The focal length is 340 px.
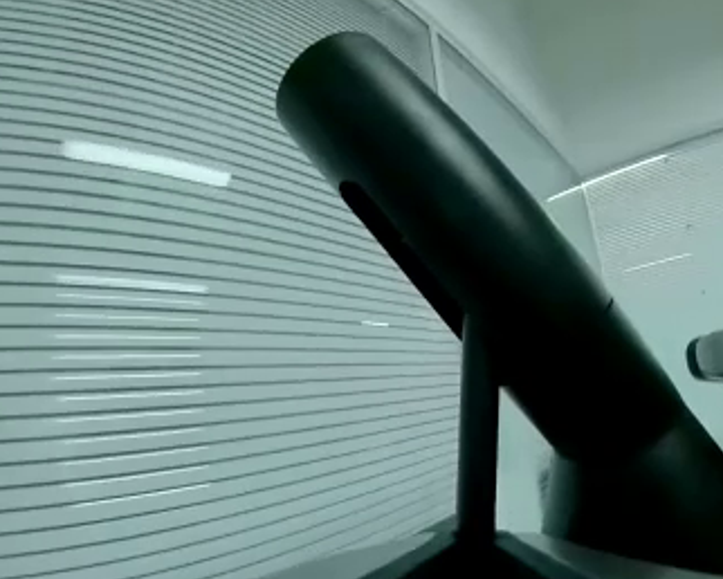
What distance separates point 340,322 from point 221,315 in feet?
0.589

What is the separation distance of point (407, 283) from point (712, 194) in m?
1.643

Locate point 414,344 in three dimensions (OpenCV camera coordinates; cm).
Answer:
(9.7, 10.2, 62.8)

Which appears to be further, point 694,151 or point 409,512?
point 694,151

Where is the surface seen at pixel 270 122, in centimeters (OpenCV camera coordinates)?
(-15.8, -28.0, 58.1)

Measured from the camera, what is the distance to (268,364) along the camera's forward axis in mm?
462

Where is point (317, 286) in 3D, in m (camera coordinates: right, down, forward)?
(-0.067, -0.006, 0.546)

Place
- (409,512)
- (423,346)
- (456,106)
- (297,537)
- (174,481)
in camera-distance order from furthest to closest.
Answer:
1. (456,106)
2. (423,346)
3. (409,512)
4. (297,537)
5. (174,481)

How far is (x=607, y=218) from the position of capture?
1534 mm

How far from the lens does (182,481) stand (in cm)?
35.0

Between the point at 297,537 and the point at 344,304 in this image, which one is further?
the point at 344,304

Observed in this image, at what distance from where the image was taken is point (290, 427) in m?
0.447

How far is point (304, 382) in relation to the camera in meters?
0.482

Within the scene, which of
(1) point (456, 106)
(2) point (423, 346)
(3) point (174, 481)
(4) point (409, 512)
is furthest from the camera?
(1) point (456, 106)

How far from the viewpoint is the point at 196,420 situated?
1.266 feet

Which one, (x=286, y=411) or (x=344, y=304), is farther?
(x=344, y=304)

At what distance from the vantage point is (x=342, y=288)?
57.1 centimetres

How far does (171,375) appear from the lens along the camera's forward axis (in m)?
0.388

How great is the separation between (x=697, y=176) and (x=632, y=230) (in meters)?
0.436

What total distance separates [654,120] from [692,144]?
0.781 ft

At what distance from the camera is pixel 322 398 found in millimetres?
488

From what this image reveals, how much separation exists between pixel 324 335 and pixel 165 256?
9.47 inches

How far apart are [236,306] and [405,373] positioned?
0.302 metres
